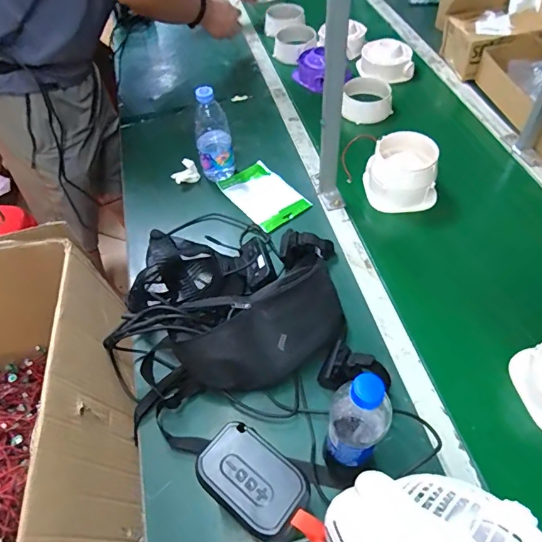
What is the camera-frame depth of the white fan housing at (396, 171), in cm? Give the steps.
Edges: (400, 131), (400, 213)
True size parallel to the image plane ≈ 16.3 cm
Apparent size = 213 − 131 = 82 px
Focal length ≈ 430 px
Distance from the camera = focal length × true size ÷ apparent size = 430 × 16.3 ÷ 82 = 85.5 cm
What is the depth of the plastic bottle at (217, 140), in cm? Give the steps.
Edges: (204, 85), (220, 181)
True size parallel to the image plane ≈ 19.7 cm
Apparent size = √((220 − 204)² + (181 − 85)²) = 97 px
Distance from the camera = focal length × true size ÷ apparent size = 430 × 19.7 ÷ 97 = 87.3 cm
